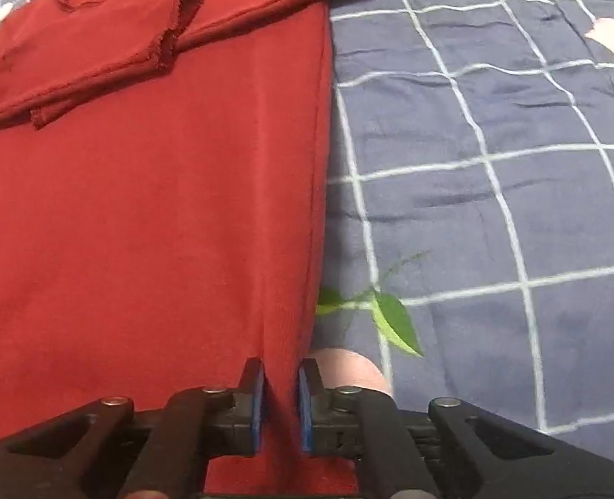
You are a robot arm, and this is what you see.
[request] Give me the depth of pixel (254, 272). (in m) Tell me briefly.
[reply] From the lens, pixel (254, 272) is about 0.222 m away.
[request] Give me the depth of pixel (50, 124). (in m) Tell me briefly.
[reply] From the lens, pixel (50, 124) is about 0.317 m away.
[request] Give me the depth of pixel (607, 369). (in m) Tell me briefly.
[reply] From the lens, pixel (607, 369) is about 0.177 m away.
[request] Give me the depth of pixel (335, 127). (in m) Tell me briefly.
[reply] From the lens, pixel (335, 127) is about 0.252 m away.
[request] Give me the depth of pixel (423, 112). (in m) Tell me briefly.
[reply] From the lens, pixel (423, 112) is about 0.243 m away.
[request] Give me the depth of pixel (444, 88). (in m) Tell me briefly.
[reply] From the lens, pixel (444, 88) is about 0.247 m away.
